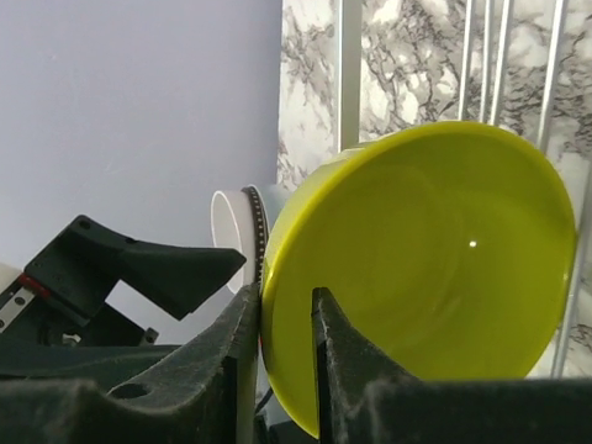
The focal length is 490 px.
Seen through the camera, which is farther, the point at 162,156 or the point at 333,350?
the point at 162,156

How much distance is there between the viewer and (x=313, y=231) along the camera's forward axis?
0.560 feet

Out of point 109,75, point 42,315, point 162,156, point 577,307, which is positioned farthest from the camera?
point 162,156

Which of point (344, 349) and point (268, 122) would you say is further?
point (268, 122)

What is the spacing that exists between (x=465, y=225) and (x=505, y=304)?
0.112 feet

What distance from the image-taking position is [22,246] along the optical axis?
2.115ft

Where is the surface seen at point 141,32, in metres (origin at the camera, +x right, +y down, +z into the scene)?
(-0.178, -0.218, 0.565)

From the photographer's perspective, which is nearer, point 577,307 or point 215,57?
point 577,307

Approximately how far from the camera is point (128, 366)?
0.23 meters

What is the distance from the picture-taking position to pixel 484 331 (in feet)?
0.61

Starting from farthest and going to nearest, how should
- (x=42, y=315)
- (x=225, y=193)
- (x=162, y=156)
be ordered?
(x=162, y=156) > (x=225, y=193) > (x=42, y=315)

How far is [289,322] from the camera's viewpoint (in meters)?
0.16

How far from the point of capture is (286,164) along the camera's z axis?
606mm

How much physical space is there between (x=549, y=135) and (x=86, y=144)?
0.54 meters

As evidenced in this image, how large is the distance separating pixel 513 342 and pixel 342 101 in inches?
4.65

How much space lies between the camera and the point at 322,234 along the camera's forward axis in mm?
175

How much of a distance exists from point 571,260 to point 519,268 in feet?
0.06

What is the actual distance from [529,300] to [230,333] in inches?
5.04

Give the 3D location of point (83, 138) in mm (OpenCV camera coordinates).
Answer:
(-262, -102, 603)

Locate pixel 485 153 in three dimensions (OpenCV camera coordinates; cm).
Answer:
(6.3, -2.3, 15.9)

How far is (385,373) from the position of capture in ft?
0.26

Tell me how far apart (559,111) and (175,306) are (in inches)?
10.47

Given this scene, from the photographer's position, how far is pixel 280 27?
0.61 meters
